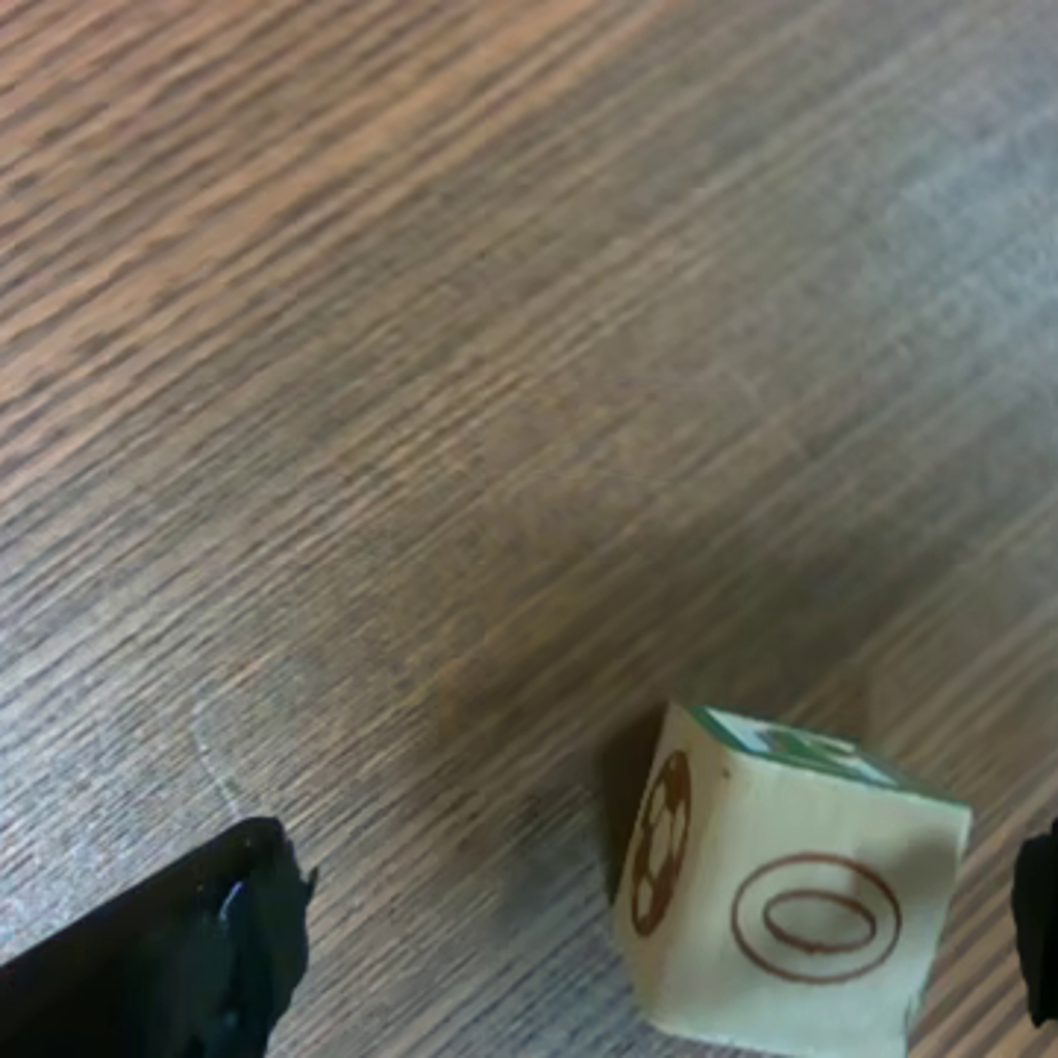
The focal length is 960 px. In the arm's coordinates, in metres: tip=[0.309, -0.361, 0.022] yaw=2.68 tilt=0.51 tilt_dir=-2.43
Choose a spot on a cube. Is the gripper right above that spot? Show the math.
Cube: pixel (794, 850)
Spot straight below the gripper: (644, 834)
Error right in the picture ≈ 0.014 m
Error up in the picture ≈ 0.000 m
Picture right, in the arm's axes = (cos(yaw), sin(yaw)) = (cos(2.68), sin(2.68)) = (-0.895, 0.445)
Picture up, in the arm's axes = (-sin(yaw), cos(yaw)) = (-0.445, -0.895)
Move = error right * picture right + error up * picture up = 0.014 * (-0.895, 0.445) + 0.000 * (-0.445, -0.895) = (-0.013, 0.006) m
New position = tip + move = (0.309, -0.361) + (-0.013, 0.006) = (0.296, -0.355) m
Length of the move = sqrt((-0.013)^2 + 0.006^2) = 0.014 m
Lined up (within 0.02 m)? 0.014 < 0.02, so yes
